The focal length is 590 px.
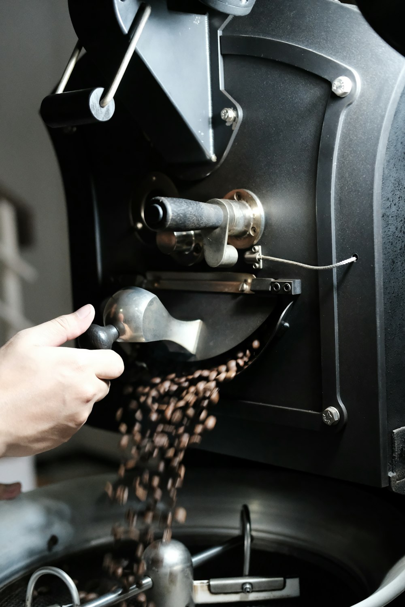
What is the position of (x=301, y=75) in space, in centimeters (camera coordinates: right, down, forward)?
(14, -32, 82)

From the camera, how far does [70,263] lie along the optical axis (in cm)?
117

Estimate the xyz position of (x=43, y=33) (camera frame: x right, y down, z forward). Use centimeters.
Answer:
(-34, -57, 125)

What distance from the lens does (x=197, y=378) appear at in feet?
3.14

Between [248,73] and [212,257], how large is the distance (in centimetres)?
28

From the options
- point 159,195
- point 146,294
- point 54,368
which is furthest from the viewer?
point 159,195

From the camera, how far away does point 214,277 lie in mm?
942

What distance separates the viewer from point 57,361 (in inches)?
28.4

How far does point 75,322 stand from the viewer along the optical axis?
758mm

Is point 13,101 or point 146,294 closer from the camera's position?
point 146,294

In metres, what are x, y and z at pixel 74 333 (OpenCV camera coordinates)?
(-0.16, 0.04, 0.76)

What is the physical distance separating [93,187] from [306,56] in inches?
18.5

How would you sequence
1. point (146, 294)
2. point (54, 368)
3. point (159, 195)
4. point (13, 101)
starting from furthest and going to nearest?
point (13, 101) > point (159, 195) > point (146, 294) > point (54, 368)

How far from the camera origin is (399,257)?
804 mm

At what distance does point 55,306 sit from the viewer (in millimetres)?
1300

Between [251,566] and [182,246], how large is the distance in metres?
0.53

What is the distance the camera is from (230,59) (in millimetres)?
898

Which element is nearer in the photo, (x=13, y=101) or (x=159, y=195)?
(x=159, y=195)

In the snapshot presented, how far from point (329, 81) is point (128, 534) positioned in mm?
808

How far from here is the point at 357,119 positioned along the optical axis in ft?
2.53

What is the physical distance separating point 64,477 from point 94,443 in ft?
0.34

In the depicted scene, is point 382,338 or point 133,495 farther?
point 133,495

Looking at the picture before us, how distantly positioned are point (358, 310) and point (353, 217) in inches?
4.8
